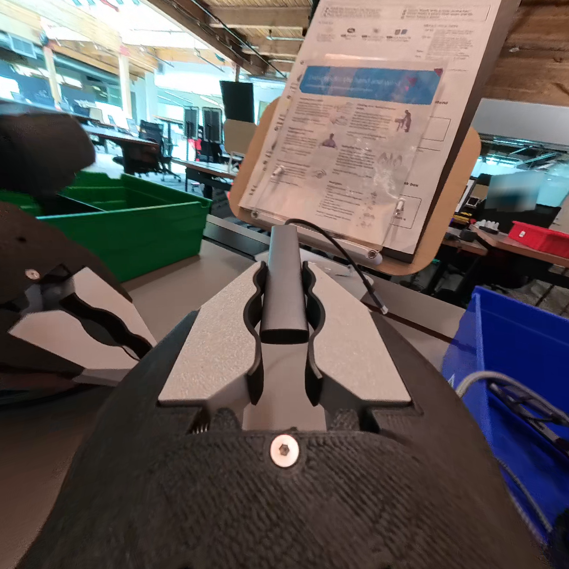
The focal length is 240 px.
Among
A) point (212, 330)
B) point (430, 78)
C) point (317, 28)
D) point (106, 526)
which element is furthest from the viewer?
point (317, 28)

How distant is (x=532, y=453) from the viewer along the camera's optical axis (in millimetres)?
222

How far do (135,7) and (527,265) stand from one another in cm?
738.0

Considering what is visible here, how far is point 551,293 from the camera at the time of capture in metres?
3.49

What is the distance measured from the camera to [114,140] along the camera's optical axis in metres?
2.66

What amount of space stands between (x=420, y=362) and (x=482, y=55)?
1.654 feet

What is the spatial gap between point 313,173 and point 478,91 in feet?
0.81

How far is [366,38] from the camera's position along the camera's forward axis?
0.39 m

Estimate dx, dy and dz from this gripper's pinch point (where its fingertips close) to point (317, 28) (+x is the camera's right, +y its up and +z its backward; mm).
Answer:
(58, 435, -267)

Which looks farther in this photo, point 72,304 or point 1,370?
point 72,304

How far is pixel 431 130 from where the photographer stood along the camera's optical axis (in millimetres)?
341

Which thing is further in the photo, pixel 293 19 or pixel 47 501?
pixel 293 19

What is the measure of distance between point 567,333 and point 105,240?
52.8 cm

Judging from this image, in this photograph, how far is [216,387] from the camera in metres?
0.07

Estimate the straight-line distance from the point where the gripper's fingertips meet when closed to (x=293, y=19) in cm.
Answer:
679.2

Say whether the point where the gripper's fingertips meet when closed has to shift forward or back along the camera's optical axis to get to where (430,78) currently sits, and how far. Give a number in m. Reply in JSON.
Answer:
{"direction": "forward", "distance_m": 0.193}

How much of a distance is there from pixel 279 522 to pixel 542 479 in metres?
0.30

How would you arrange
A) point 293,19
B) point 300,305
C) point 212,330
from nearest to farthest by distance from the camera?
1. point 212,330
2. point 300,305
3. point 293,19

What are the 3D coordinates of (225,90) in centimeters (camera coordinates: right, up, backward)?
(-42.0, 137.8, -169.6)

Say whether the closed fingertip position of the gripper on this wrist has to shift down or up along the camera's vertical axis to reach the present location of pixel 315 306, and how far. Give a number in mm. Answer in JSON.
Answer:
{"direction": "down", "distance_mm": 24}

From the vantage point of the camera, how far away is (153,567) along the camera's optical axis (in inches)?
1.44

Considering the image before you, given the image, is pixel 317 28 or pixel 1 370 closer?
pixel 1 370

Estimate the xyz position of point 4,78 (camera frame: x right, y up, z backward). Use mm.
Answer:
(-5061, 3720, -4321)

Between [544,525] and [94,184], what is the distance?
0.68 metres

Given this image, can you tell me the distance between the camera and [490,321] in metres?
0.30

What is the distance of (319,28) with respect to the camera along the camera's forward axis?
41.9 centimetres

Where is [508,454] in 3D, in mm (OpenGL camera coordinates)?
(203, -154, -217)
